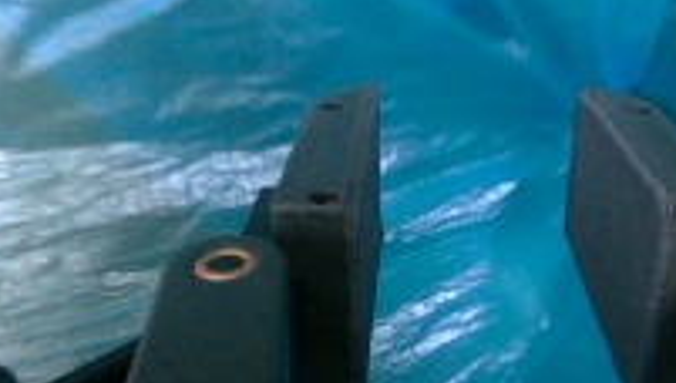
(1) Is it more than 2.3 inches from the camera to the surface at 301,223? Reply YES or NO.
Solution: YES.
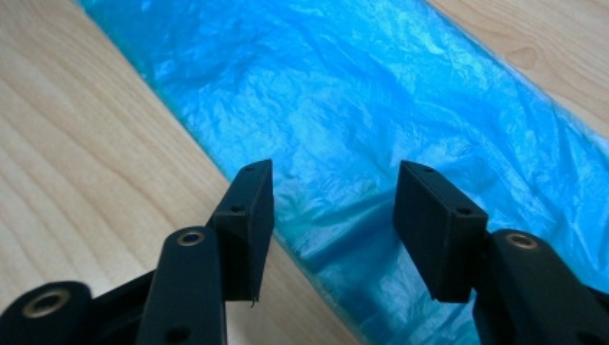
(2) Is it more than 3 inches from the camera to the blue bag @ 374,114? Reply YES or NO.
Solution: YES.
